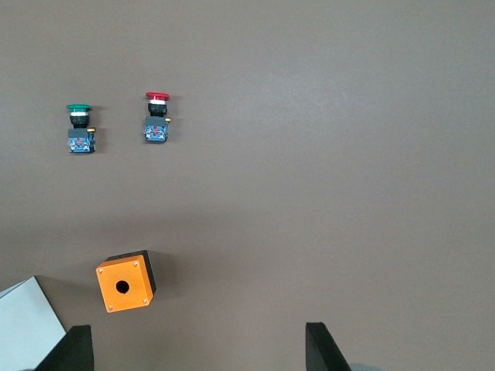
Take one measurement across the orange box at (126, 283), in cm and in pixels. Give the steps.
Physical size ≈ 8.8 cm
Edges: (121, 255), (131, 308)
Size in the image = √((131 - 121)² + (308 - 255)²) = 54 px
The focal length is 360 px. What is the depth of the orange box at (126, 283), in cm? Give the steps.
Depth = focal length · physical size / size in the image = 360 · 8.8 / 54 = 58.7 cm
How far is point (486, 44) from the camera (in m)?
0.58
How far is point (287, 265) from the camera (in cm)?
63.8
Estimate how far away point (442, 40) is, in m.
0.58
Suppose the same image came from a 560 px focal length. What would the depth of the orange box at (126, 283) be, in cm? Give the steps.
Depth = focal length · physical size / size in the image = 560 · 8.8 / 54 = 91.3 cm
